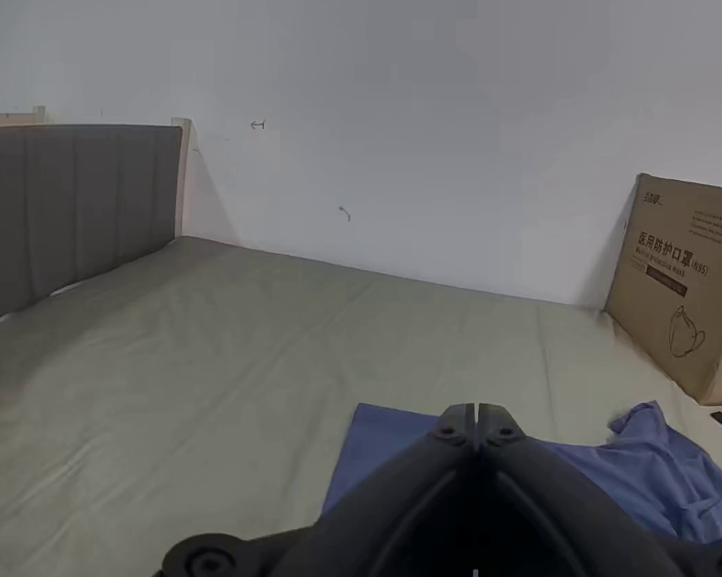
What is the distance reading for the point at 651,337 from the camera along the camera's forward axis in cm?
85.1

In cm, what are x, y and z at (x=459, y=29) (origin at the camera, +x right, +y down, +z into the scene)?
(24.9, -76.7, 95.8)

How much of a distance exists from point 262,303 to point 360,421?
1.419 feet

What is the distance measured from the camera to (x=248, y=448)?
19.25 inches

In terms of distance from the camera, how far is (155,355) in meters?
0.639

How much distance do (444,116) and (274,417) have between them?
0.930 meters

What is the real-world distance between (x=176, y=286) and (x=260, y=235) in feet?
1.391

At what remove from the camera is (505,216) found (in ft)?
3.681

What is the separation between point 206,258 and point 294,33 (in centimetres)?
72.4

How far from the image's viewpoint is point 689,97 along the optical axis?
0.853m

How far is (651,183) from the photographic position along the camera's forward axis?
0.930 m

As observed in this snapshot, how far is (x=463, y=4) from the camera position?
927 millimetres

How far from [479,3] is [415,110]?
15.65 inches

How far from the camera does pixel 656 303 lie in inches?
33.52

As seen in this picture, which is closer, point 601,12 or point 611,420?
point 611,420

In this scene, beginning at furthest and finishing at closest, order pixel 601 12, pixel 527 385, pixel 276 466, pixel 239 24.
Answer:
pixel 239 24 → pixel 601 12 → pixel 527 385 → pixel 276 466

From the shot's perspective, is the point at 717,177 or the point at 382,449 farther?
the point at 717,177

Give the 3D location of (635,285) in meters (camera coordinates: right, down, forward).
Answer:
(0.824, 0.010, 0.981)

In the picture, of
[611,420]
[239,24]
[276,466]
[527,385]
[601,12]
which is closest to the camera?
[276,466]

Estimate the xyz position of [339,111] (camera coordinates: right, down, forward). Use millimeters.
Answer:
(-88, -524, 1103)

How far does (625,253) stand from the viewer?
106.1 cm

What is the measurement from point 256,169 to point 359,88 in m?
0.412

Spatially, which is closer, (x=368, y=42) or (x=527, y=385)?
(x=527, y=385)
